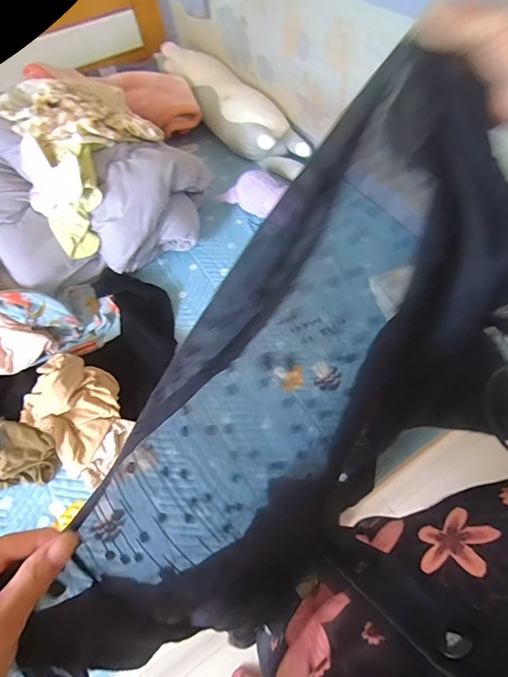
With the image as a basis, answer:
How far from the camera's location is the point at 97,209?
1.024m

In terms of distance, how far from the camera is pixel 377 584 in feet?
0.729

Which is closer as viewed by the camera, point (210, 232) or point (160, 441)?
point (160, 441)

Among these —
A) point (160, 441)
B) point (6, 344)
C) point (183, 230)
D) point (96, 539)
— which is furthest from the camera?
point (183, 230)

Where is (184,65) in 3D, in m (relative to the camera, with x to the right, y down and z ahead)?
(-0.283, -1.113, 1.617)

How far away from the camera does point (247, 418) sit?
0.918 m

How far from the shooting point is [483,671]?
149 mm

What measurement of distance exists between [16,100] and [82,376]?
2.714 ft

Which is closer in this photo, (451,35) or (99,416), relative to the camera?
(451,35)

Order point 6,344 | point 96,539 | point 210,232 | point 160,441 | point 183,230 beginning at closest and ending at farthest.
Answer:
point 96,539
point 160,441
point 6,344
point 183,230
point 210,232

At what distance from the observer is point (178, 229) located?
3.807 feet

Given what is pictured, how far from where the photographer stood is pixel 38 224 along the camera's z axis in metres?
1.019

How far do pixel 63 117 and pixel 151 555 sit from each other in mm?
1061

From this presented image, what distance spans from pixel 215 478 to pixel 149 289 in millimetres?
530

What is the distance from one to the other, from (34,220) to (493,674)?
3.829 ft

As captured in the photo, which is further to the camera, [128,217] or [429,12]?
[128,217]

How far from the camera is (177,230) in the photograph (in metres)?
1.162

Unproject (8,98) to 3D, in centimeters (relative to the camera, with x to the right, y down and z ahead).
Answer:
(-69.7, -68.3, 112.6)

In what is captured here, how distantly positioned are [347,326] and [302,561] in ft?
1.795

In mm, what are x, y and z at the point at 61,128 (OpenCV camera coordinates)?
(-479, -522, 986)

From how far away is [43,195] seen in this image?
98.5 centimetres

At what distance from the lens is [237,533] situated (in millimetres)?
751

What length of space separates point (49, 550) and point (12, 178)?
110.2 centimetres
